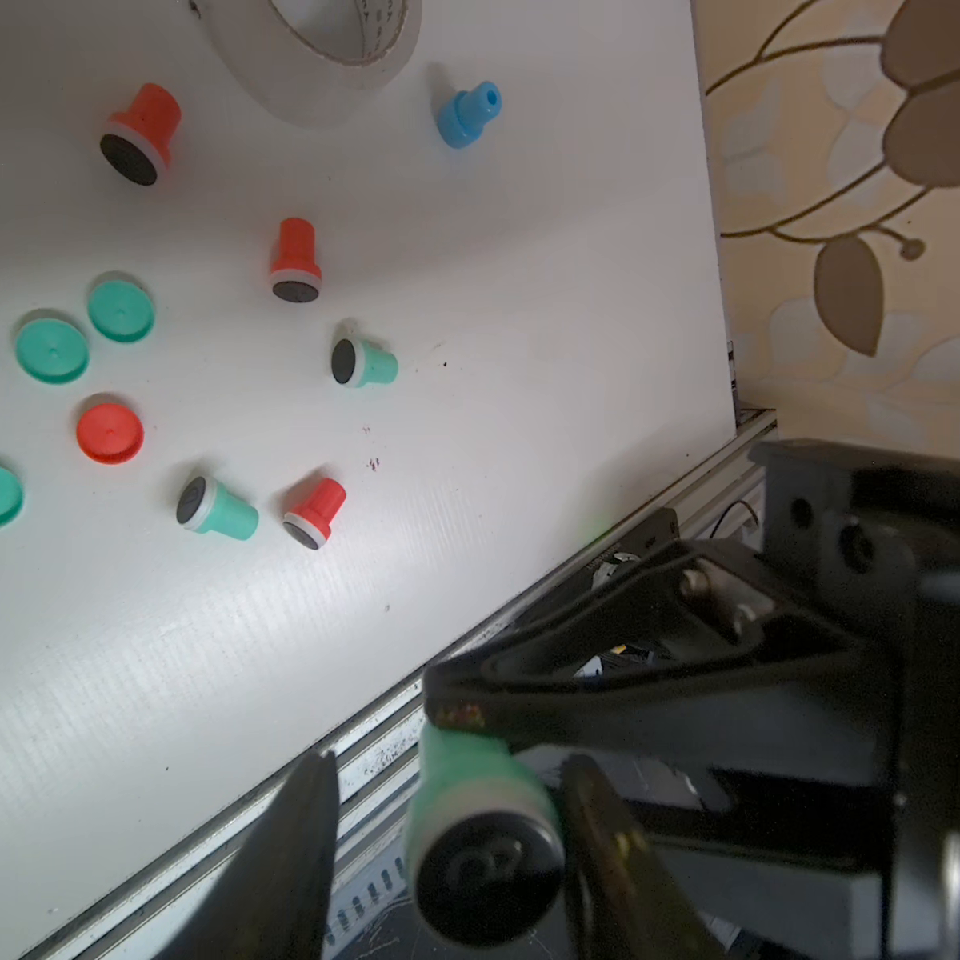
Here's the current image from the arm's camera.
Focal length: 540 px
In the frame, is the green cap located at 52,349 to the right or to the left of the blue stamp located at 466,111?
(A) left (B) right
A
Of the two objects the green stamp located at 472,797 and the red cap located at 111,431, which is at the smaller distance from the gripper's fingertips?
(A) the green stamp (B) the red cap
A
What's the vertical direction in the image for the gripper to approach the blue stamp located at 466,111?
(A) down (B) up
B
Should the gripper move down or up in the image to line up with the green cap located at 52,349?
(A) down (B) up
B
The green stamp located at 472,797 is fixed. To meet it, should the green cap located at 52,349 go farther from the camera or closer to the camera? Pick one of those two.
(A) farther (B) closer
B
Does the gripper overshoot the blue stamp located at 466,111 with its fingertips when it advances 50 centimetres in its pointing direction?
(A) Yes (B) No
A
